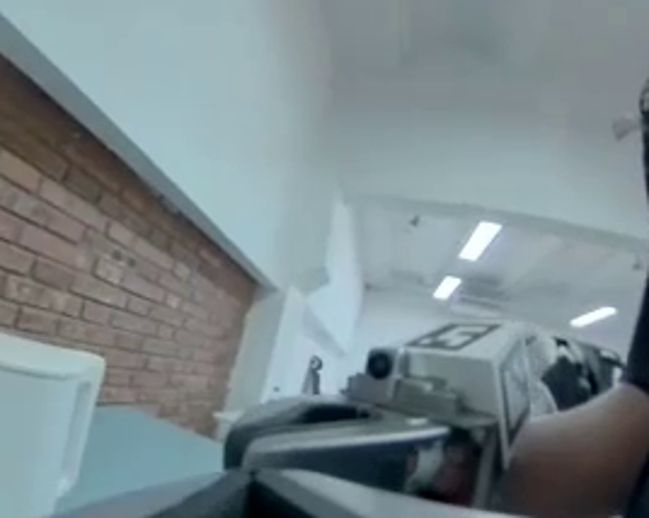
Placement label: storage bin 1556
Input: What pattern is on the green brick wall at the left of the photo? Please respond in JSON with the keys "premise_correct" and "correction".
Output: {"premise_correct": false, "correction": "The brick wall at the left is reddish-brown, not green."}
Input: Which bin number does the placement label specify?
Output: The label specifies bin number 1556.
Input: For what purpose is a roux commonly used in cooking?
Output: Thickening sauces and soups
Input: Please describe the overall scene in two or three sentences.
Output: The photo shows a tilted view of an indoor room with pale walls, a section of exposed brick on the left, and lit rectangular ceiling lights. In the foreground there is a grey and black gripper-like device with a pale boxy part, and part of a person's bare arm is visible at the right. A white object stands at the lower left beside a pale blue-green surface.
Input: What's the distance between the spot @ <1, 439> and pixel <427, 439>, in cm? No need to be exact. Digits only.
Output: 28
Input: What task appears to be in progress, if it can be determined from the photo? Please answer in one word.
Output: Unclear
